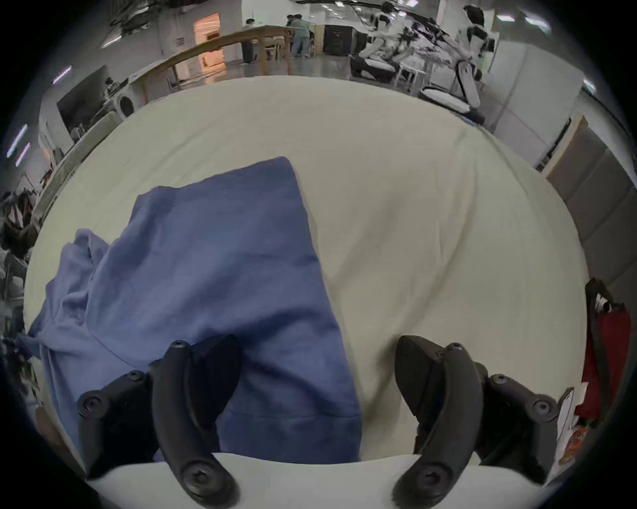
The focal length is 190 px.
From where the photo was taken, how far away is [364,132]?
0.204 metres

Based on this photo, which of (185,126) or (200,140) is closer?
(200,140)

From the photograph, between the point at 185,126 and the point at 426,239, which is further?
the point at 185,126

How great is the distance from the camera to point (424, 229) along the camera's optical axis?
13.4cm

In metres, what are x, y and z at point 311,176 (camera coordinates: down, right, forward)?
(-0.069, -0.006, 0.156)

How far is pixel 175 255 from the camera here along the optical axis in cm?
11.5

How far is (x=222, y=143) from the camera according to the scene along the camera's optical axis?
186 millimetres

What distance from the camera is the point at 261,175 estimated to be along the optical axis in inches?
6.14

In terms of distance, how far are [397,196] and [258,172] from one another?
0.126m

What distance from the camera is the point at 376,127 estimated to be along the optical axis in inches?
8.55

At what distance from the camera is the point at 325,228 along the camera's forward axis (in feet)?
0.428

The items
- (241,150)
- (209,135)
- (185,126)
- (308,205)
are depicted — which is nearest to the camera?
(308,205)

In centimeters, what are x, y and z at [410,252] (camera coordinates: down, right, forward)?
(-0.2, 6.5, 12.4)

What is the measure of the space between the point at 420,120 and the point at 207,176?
0.365m

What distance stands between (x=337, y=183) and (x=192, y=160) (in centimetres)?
17.4

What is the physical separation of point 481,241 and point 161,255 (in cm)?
27.8

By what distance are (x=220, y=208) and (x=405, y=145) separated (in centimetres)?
22.4

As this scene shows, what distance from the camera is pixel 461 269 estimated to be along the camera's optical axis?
0.119m

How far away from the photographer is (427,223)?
13.7 cm

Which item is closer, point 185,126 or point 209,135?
point 209,135

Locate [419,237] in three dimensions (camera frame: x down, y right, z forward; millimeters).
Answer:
(-13, 77, 130)

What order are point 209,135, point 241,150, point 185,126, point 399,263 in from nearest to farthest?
point 399,263 → point 241,150 → point 209,135 → point 185,126

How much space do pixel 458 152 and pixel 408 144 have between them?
0.104 m
